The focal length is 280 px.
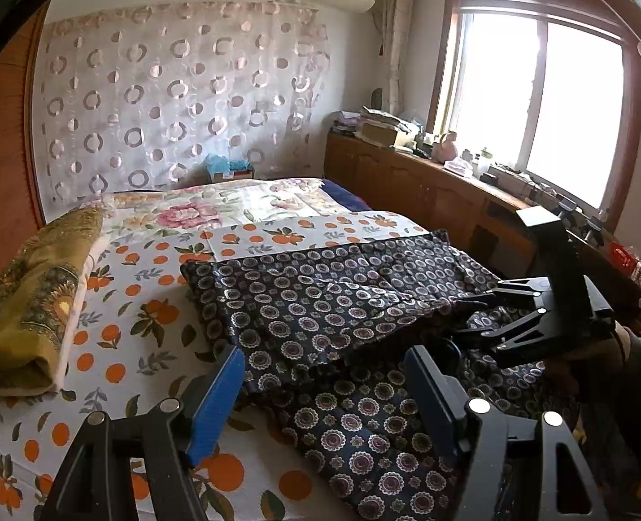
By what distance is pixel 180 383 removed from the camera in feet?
0.58

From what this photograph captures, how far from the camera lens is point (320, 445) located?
0.473 ft

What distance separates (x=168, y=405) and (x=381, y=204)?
189.4cm

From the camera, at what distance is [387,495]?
115mm

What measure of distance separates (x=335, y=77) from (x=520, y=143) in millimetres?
1473

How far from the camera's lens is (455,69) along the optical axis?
57.11 inches

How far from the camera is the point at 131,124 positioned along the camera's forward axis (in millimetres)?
1360

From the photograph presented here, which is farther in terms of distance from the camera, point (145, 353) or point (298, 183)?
point (298, 183)

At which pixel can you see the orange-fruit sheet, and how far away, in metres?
[119, 320], 0.213 metres

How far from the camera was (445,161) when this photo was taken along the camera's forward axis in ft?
4.78

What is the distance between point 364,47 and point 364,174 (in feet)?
3.94

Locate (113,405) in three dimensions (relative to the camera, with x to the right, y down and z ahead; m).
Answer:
(-0.156, 0.104, 0.142)

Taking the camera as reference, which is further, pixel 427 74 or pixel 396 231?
pixel 427 74

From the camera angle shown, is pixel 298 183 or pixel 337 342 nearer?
pixel 337 342

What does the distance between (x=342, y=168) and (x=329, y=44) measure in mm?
1074

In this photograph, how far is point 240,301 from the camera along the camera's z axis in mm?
224

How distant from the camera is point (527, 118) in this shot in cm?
119.3

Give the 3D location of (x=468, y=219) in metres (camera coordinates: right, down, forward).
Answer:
(0.792, -0.233, 1.341)
